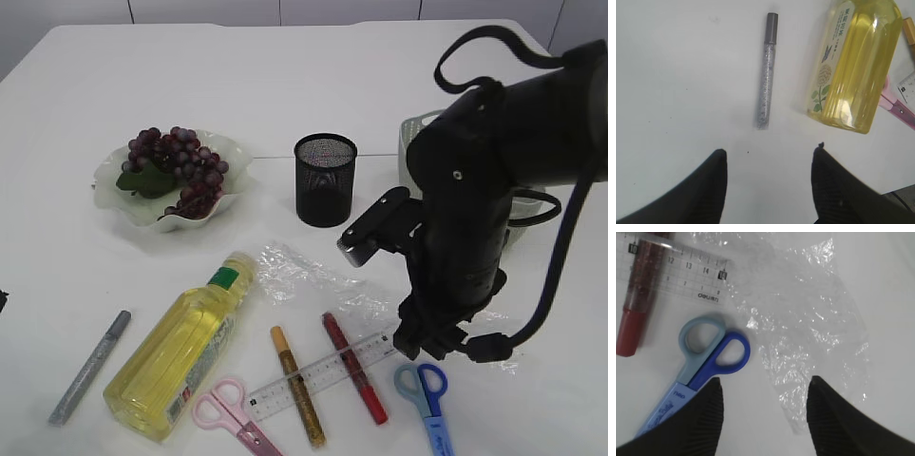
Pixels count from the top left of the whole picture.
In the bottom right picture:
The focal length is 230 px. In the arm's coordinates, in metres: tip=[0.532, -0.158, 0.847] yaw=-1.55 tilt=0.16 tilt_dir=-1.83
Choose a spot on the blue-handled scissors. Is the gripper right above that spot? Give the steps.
Blue-handled scissors: at (705, 356)
Spot straight below the gripper: (750, 333)
Gap right in the picture ≈ -0.033 m
Gap up in the picture ≈ -0.012 m
Picture right, in the arm's axes = (cos(yaw), sin(yaw)) = (cos(-1.55), sin(-1.55)) = (0.021, -1.000)
Picture up, in the arm's axes = (-sin(yaw), cos(yaw)) = (1.000, 0.021)
Move = gap right * picture right + gap up * picture up = -0.033 * (0.021, -1.000) + (-0.012) * (1.000, 0.021) = (-0.013, 0.033) m
Goal = tip + move = (0.532, -0.158) + (-0.013, 0.033) = (0.519, -0.125) m
Distance to move = sqrt((-0.013)^2 + 0.033^2) = 0.035 m
Lined up (within 0.02 m)? 0.035 >= 0.02, so no
